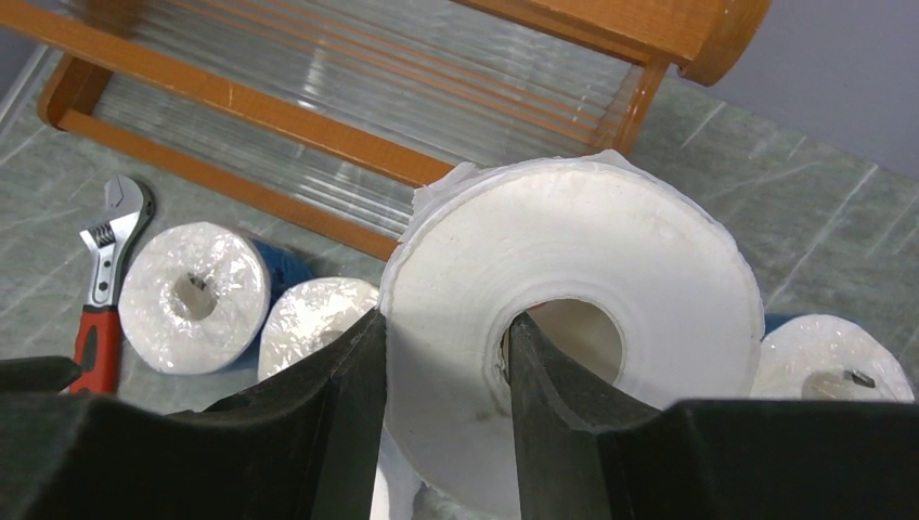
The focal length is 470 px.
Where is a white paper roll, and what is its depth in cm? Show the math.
Pixel: (320, 306)
Edges: (260, 343), (367, 284)
Size in the image = √((367 − 260)² + (343 − 284)²) = 122 px
Actual size ≈ 8.5 cm
Distance from the camera = focal length × actual size ÷ size in the image = 470 × 8.5 ÷ 122 = 32.7 cm
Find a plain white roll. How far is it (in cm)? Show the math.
Pixel: (196, 291)
Edges: (167, 372), (222, 226)
Size in the image = √((222 − 167)² + (372 − 226)²) = 156 px
Actual size ≈ 10.8 cm
Distance from the camera = focal length × actual size ÷ size in the image = 470 × 10.8 ÷ 156 = 32.5 cm
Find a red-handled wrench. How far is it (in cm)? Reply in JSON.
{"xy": [109, 233], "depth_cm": 43.4}
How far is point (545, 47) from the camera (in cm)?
45.9
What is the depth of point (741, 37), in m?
0.134
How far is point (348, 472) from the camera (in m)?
0.087
